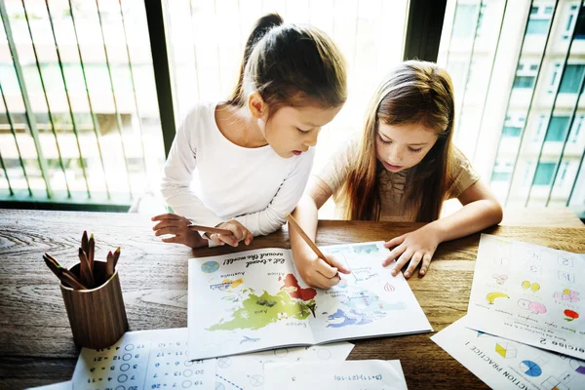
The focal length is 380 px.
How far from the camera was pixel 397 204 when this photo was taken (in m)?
1.33

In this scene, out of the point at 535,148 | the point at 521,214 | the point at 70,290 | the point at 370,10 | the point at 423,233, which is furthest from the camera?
the point at 535,148

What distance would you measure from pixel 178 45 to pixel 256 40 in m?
0.92

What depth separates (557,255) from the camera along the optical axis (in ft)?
3.00

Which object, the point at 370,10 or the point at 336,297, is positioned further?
the point at 370,10

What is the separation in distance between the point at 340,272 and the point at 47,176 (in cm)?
192

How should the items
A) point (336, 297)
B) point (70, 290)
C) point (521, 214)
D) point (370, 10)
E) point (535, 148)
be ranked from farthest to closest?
point (535, 148) > point (370, 10) > point (521, 214) > point (336, 297) > point (70, 290)

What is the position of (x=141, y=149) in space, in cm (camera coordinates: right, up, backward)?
(-83, 25, -209)

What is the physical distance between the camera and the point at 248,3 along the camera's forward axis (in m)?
1.68

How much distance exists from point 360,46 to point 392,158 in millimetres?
899

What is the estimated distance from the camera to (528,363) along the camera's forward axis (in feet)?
2.11

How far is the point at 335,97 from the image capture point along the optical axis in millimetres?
834

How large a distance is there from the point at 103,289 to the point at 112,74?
163cm

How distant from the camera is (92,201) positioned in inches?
82.5

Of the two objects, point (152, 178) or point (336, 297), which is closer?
point (336, 297)

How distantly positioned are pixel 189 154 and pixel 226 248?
30 cm

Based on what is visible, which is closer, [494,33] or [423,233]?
[423,233]

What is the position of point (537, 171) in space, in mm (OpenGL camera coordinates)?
(1336, 130, -2078)

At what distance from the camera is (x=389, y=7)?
64.2 inches

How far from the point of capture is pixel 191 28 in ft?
5.60

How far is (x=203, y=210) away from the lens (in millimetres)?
1029

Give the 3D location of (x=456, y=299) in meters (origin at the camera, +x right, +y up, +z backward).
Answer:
(0.34, -0.21, -0.78)

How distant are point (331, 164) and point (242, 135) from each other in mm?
338
